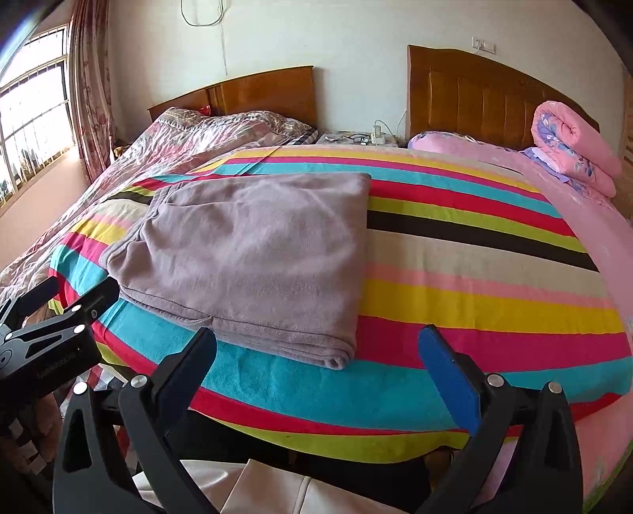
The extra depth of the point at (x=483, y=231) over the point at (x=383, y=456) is 6.3 inches.
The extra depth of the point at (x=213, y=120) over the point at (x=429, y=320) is 46.7 inches.
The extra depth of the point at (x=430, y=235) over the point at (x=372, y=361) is 4.3 inches.
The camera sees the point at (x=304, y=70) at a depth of 48.8 inches.
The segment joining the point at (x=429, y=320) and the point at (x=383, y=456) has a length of 4.9 inches.
